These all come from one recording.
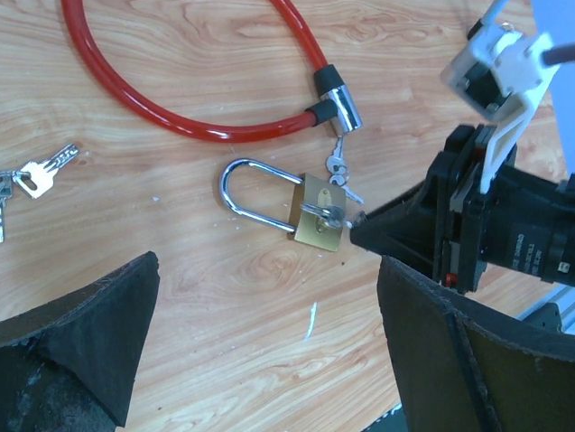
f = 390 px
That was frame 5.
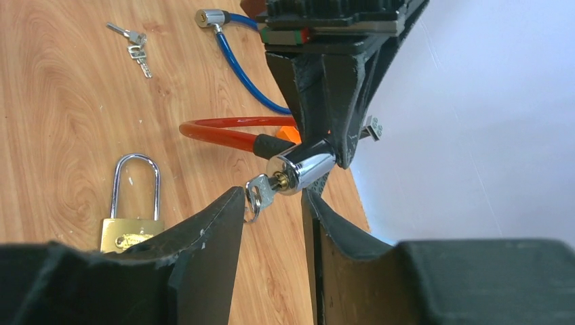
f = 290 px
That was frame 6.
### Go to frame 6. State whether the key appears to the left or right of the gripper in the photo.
left

